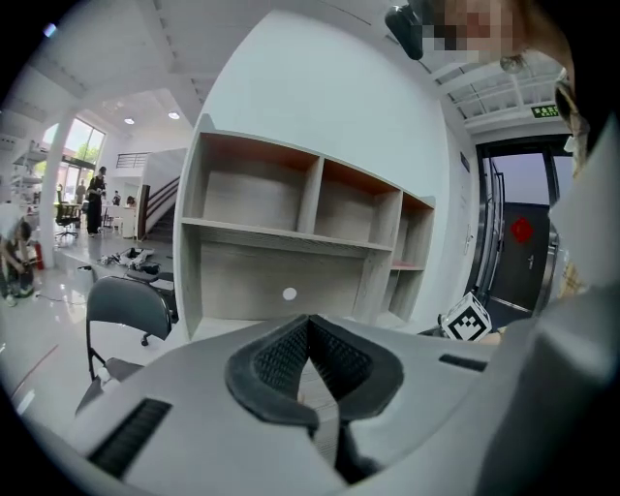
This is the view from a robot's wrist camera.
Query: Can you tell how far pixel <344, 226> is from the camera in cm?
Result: 52.7
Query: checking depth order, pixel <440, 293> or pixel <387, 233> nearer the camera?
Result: pixel <387, 233>
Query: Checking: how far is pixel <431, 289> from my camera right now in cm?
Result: 84.0
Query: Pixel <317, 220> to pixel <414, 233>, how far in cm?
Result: 48.5
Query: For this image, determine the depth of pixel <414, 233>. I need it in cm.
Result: 60.1
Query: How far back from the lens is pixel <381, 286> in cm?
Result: 47.5
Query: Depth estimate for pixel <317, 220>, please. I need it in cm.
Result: 49.1
